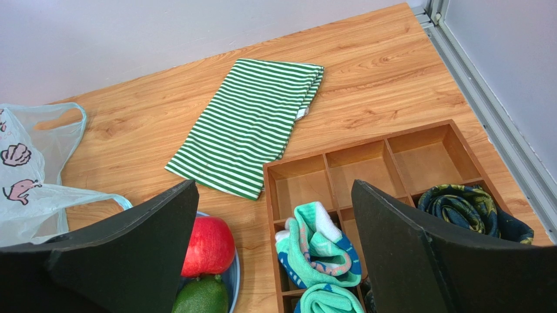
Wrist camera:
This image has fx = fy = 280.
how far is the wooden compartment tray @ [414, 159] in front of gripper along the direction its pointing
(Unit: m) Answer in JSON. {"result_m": 0.163}
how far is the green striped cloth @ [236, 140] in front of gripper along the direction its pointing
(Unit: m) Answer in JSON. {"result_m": 0.248}
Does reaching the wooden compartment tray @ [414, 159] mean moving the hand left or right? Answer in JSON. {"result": "right"}
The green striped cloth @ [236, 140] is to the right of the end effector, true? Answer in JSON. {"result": false}
